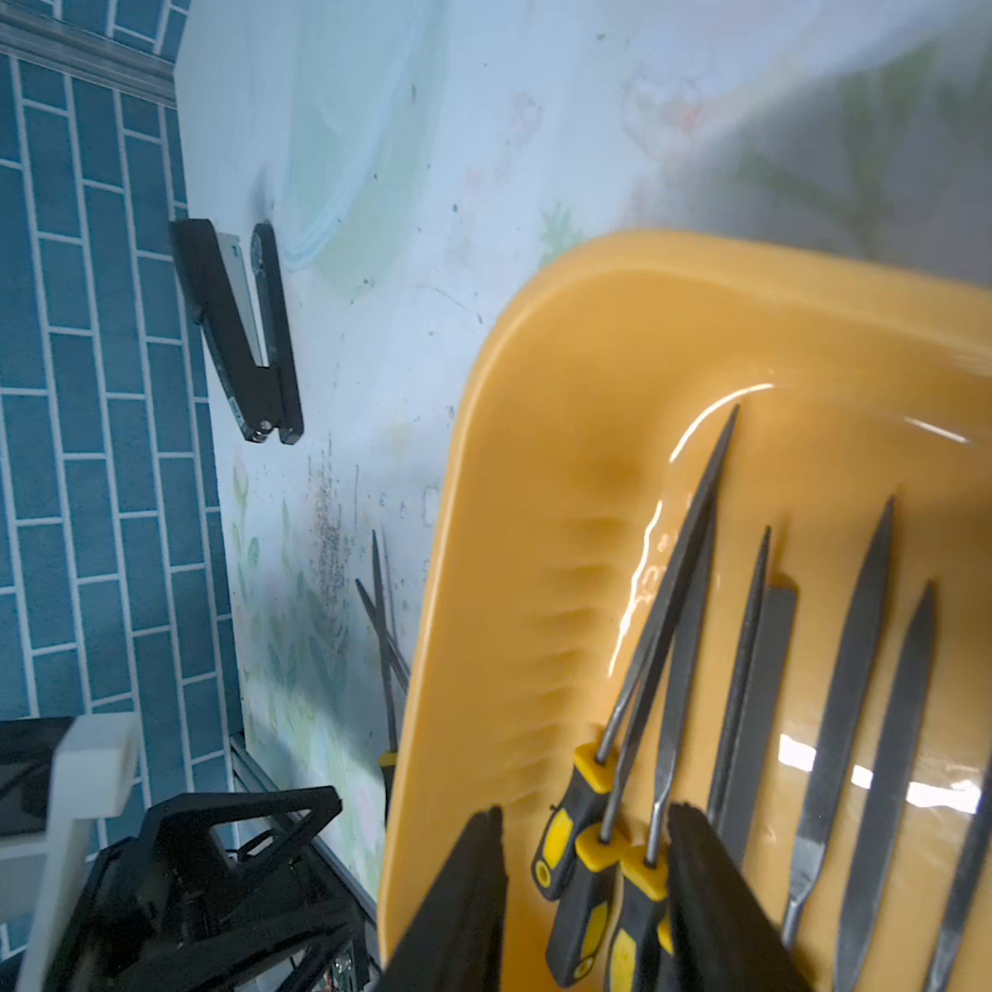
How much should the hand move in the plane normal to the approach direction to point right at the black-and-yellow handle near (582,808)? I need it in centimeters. 0.4 to the right / 7.5 down
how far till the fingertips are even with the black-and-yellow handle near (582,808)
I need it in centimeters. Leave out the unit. 6.1
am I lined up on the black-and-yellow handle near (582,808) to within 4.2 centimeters No.
